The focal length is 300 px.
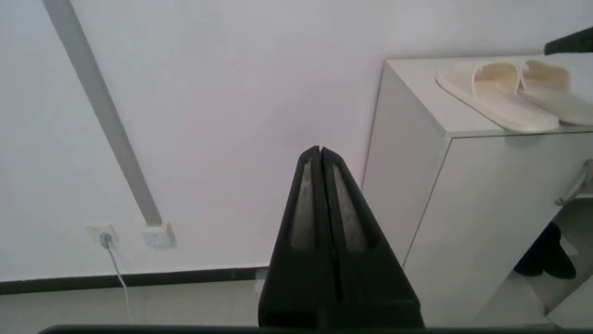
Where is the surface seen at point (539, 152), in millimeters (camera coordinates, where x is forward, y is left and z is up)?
(448, -360, 28)

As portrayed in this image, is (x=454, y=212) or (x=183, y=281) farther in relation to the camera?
(x=183, y=281)

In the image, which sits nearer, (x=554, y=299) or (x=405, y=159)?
(x=405, y=159)

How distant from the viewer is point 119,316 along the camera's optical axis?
40.96 inches

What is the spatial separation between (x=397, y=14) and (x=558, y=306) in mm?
918

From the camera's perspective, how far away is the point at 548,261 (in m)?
0.777

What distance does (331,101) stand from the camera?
0.713m

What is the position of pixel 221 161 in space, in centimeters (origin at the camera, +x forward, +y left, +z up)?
(79.7, 19.3, 2.5)

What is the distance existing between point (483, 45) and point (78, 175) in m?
1.024

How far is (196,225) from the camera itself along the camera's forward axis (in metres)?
0.946

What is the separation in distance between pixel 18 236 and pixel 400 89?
1148 mm

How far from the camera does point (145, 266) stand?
1.058 meters

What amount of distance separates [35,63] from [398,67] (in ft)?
2.390

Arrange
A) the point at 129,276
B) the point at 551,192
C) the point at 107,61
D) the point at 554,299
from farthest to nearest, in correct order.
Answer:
the point at 129,276, the point at 554,299, the point at 107,61, the point at 551,192

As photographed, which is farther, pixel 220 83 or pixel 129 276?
pixel 129 276

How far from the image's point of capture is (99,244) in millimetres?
972

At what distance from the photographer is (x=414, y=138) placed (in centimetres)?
52.4

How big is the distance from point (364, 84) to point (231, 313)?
86.8 cm

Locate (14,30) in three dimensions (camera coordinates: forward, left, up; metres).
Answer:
(0.572, 0.527, 0.265)

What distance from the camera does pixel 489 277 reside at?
0.701 metres

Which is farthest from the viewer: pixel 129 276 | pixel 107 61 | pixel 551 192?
pixel 129 276

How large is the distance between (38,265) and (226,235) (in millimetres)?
652

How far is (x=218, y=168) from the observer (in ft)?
2.656
